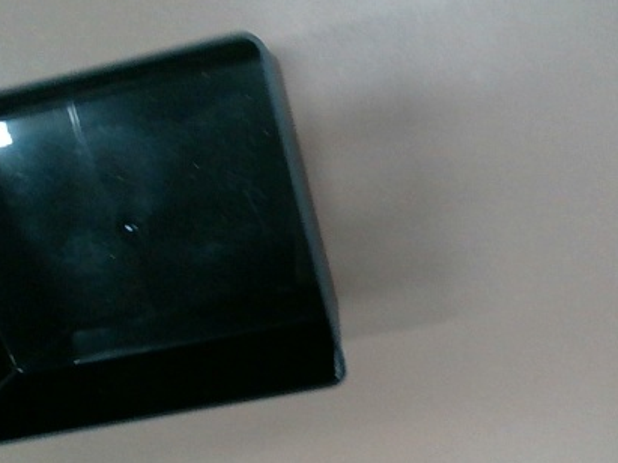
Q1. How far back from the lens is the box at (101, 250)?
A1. 19.9 inches

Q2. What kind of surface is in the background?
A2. A plain, pinkish-beige surface

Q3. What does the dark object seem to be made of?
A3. Shiny plastic

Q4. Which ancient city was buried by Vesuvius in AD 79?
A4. Pompeii

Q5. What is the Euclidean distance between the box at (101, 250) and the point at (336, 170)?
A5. 8.3 inches

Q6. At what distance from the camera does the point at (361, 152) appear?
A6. 18.0 inches

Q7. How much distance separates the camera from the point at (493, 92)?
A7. 17.0 inches

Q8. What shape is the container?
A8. It looks rectangular, with slightly rounded corners.

